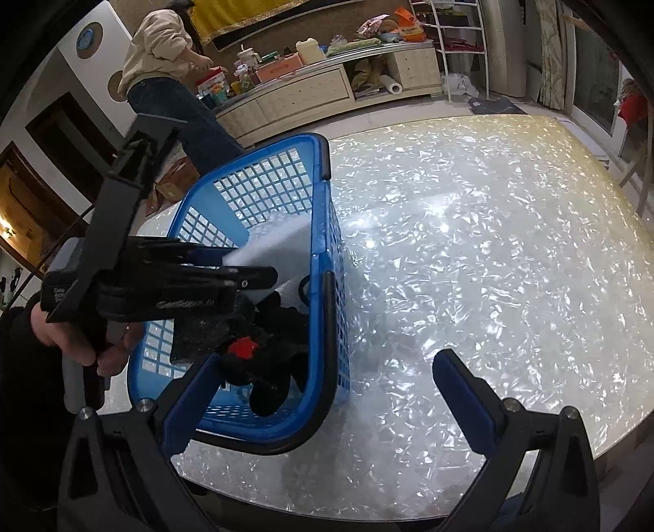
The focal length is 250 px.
Question: Work out how much farther the surface at (x=243, y=308) lies from the camera than the surface at (x=161, y=246) does.
Answer: 2.3 inches, approximately.

Question: Work out how much farther the surface at (x=280, y=467) lies from the camera than the surface at (x=231, y=303) does.
Answer: 2.5 inches, approximately.

Question: Work out how much farther the surface at (x=248, y=145) lies from the camera than the surface at (x=336, y=168) does.
Answer: 43.3 inches, approximately.

Question: Would you say the surface at (x=474, y=230) sits under 5 inches away from the camera?
Answer: no

Question: Please give distance of the surface at (x=248, y=145) from the surface at (x=231, y=303).
Answer: Around 68.0 inches, point to point.

Question: In three-dimensional space, how far apart are the surface at (x=161, y=246) and the surface at (x=280, y=467)?
Answer: Estimated: 9.5 inches.

